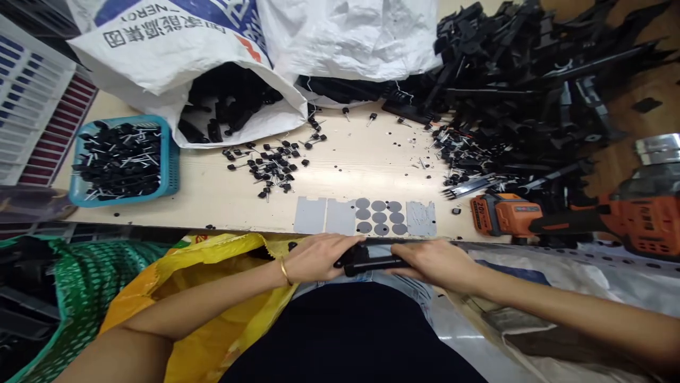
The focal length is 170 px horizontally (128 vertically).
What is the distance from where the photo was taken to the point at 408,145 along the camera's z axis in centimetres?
41.2

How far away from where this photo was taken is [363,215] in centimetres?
37.9

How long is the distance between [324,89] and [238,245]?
53.7 centimetres

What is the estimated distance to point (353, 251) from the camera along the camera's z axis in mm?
251

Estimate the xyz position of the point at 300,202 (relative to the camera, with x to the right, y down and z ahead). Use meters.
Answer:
(-0.089, 0.026, 0.386)

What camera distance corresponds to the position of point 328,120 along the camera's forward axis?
42.6 cm

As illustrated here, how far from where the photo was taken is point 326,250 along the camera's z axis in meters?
0.234

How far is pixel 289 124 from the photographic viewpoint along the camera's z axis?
0.394 m

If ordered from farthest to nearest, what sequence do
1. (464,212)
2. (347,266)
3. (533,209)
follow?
1. (464,212)
2. (533,209)
3. (347,266)

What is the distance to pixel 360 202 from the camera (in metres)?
0.384

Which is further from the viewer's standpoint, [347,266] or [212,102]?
[212,102]

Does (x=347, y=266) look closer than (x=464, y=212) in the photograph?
Yes

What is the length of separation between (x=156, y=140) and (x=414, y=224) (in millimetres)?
610

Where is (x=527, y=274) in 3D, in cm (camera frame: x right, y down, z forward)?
(59.0, 33.1, 51.9)

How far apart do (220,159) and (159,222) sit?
23.5 centimetres

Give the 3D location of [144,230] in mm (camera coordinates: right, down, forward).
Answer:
(-758, 187, 653)

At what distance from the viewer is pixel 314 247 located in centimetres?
23.8

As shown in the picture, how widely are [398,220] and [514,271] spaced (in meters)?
0.546

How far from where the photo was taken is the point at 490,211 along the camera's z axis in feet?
1.115

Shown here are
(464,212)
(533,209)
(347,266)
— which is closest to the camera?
(347,266)

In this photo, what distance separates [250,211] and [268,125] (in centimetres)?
26.5

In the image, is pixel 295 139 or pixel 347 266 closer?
pixel 347 266

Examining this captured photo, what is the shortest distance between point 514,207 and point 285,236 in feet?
1.622
